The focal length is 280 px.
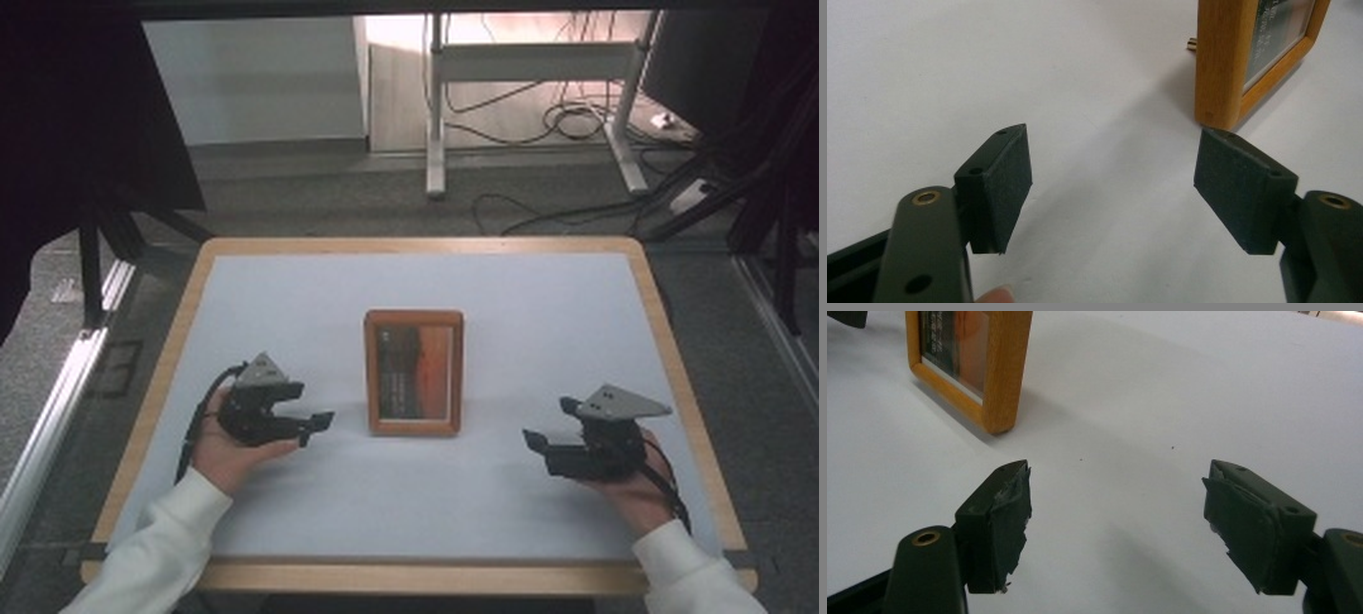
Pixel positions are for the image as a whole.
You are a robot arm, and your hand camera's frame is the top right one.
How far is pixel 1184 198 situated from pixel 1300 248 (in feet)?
0.248

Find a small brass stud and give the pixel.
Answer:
(1191, 43)

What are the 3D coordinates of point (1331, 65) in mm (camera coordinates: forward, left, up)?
(203, -177, 65)

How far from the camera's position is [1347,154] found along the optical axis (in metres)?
0.161

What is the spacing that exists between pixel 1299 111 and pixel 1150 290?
5.90 inches

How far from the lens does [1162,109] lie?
16.5 cm

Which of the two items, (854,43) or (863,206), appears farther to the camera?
(854,43)

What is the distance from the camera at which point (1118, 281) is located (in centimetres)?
11.4

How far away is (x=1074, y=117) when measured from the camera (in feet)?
0.507

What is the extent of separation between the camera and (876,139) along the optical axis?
0.442 ft

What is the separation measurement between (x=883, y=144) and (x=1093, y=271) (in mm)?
118

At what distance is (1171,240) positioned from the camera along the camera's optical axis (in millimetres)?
125

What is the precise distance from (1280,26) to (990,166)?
0.169m

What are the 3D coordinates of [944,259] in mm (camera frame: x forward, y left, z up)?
(49, 27, -19)

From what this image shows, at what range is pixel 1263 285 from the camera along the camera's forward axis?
4.69 inches

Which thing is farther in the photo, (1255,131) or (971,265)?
(1255,131)

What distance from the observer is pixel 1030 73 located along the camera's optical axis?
16.7 cm

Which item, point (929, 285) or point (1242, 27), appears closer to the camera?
point (929, 285)
